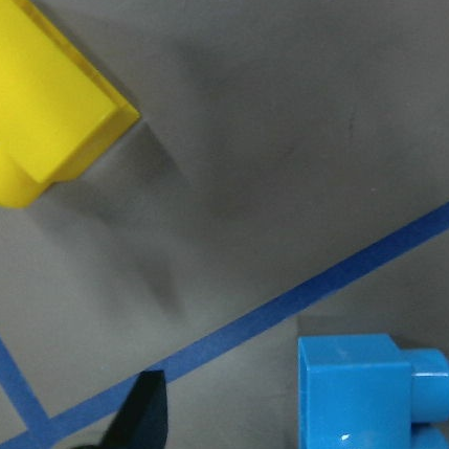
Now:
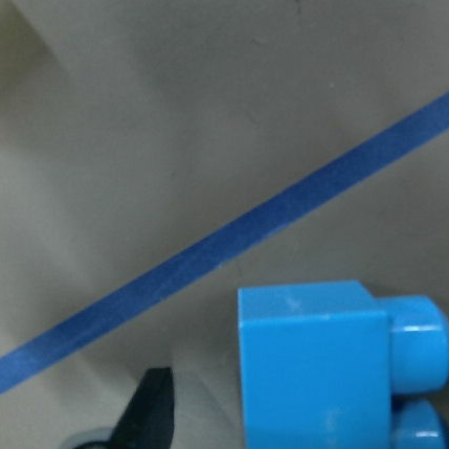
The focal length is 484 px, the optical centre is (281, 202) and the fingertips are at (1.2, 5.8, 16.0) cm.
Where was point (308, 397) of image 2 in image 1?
[352, 420]
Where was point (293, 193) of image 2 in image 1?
[342, 267]
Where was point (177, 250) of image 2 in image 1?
[255, 306]
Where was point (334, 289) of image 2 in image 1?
[370, 341]
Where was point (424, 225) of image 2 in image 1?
[438, 293]
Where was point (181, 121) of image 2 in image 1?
[262, 213]
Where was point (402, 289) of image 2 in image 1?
[420, 341]
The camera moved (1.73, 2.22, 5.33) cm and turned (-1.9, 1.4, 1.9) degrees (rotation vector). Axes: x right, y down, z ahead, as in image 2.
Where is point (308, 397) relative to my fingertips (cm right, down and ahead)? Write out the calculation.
Match in image 1: (352, 420)
Lens distortion: small
Corrected for the turn = (352, 420) rotated by (1.9, -1.4, -1.9) degrees = (346, 398)
Shift in x = 346 - 308 = 38 px
Pixels from centre = 346 - 281 = 65 px
Depth = (focal length × move right - pixels from centre × move ahead) / shift = (484 × 1.73 - 65 × 5.33) / 38 = (837.32 - 346.45) / 38 = 490.87 / 38 = 12.9 cm
Right of the camera = (x - centre x) × depth / focal length = (308 - 281) × 12.9 / 484 = 0.7 cm
Down from the camera = (y - centre y) × depth / focal length = (397 - 202) × 12.9 / 484 = 5.2 cm
Offset = (right, down, depth) - fingertips = (0.7, 5.2, 12.9) - (1.2, 5.8, 16.0) = (-0.5, -0.6, -3.1) cm
Would closing now pinch that exact spot? maybe
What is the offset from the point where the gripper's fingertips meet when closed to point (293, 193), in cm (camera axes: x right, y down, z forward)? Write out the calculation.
Match in image 1: (342, 267)
Lens distortion: small
Corrected for the turn = (342, 267) rotated by (1.9, -1.4, -1.9) degrees = (332, 249)
Shift in y = 249 - 193 = 56 px
Pixels from centre = 249 - 202 = 47 px
Depth = (focal length × move down - pixels from centre × move ahead) / shift = (484 × 2.22 - 47 × 5.33) / 56 = (1074.48 - 250.51) / 56 = 823.97 / 56 = 14.7 cm
Right of the camera = (x - centre x) × depth / focal length = (293 - 281) × 14.7 / 484 = 0.4 cm
Down from the camera = (y - centre y) × depth / focal length = (193 - 202) × 14.7 / 484 = -0.3 cm
Offset = (right, down, depth) - fingertips = (0.4, -0.3, 14.7) - (1.2, 5.8, 16.0) = (-0.8, -6.1, -1.3) cm
Would closing now pinch that exact spot? no
